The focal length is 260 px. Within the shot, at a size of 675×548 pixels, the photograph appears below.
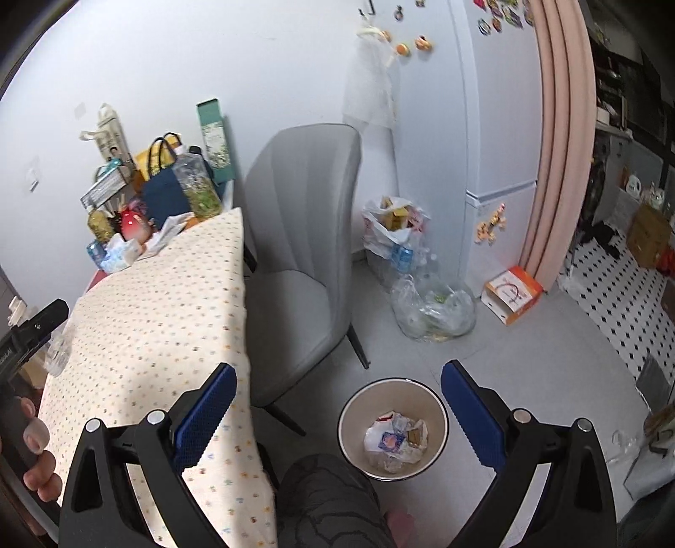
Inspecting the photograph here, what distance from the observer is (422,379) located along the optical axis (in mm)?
952

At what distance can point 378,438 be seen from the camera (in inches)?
25.85

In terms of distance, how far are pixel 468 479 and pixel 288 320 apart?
830 mm

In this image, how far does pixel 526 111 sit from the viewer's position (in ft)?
1.90

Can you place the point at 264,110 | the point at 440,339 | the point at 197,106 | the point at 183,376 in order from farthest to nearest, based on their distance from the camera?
the point at 440,339 > the point at 264,110 > the point at 197,106 > the point at 183,376

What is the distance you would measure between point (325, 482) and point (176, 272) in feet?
1.64

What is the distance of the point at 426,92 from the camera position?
26.33 inches

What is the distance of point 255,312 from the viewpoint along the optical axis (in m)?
0.77

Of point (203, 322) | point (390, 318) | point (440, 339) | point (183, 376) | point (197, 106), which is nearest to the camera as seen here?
point (183, 376)

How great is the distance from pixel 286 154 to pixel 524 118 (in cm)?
85.7

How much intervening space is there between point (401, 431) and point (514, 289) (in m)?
0.85

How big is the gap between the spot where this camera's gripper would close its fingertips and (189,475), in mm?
242

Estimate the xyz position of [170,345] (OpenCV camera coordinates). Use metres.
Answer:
(-0.261, 0.087, 0.337)

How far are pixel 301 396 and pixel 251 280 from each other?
51.3cm

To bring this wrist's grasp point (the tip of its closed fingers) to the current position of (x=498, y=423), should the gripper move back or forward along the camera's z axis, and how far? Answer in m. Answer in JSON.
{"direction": "back", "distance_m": 0.066}

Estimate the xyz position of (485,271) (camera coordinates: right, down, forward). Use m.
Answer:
(0.661, -0.080, 1.024)

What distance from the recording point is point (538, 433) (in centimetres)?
5.3

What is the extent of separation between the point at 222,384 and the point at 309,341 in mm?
578

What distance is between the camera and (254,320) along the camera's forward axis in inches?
29.57

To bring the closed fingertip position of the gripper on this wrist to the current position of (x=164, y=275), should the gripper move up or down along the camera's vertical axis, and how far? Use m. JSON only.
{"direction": "up", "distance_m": 0.066}

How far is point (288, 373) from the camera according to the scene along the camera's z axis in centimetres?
61.1

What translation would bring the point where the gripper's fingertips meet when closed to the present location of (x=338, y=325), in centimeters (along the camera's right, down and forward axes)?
(0.0, 5.8, 54.5)

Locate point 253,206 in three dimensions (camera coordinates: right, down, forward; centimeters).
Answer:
(-27.5, -26.9, 78.4)

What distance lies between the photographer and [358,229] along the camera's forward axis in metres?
1.35

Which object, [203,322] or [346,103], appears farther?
[346,103]

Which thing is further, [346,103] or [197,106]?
[346,103]

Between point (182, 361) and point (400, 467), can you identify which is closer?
point (182, 361)
